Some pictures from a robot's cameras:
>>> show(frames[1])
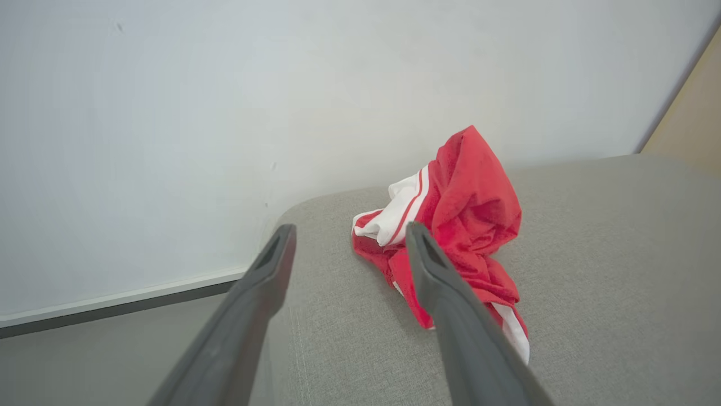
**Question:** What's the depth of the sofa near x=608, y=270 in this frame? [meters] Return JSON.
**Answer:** {"answer_m": 0.361}

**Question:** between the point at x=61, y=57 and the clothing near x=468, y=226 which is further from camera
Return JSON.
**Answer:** {"answer": "point at x=61, y=57"}

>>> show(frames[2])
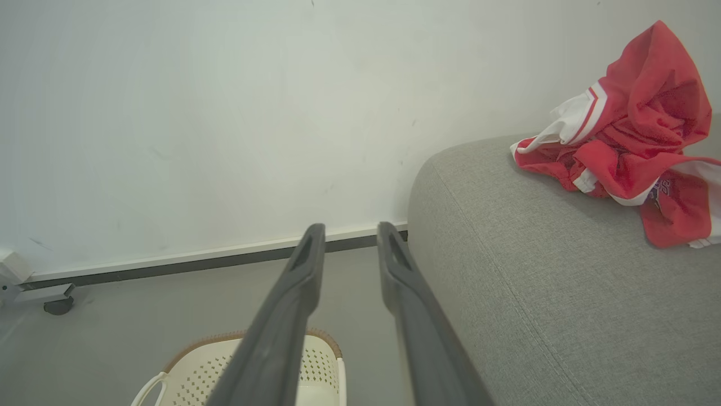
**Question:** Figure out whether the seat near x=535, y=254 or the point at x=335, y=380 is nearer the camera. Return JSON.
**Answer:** {"answer": "seat near x=535, y=254"}

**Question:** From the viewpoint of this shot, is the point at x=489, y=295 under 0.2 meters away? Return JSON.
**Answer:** {"answer": false}

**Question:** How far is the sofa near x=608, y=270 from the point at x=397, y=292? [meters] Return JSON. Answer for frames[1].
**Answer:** {"answer_m": 0.290}

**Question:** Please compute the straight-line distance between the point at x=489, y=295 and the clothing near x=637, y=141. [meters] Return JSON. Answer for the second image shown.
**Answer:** {"answer_m": 0.217}

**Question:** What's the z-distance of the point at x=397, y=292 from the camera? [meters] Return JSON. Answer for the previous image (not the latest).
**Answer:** {"answer_m": 0.328}

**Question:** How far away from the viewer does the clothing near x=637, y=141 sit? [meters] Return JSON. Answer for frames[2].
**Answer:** {"answer_m": 0.268}

